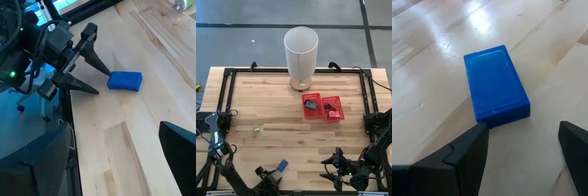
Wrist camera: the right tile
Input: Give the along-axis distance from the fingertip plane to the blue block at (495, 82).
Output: approx. 2.1 cm
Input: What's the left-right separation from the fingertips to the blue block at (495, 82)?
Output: 1.8 cm to the left
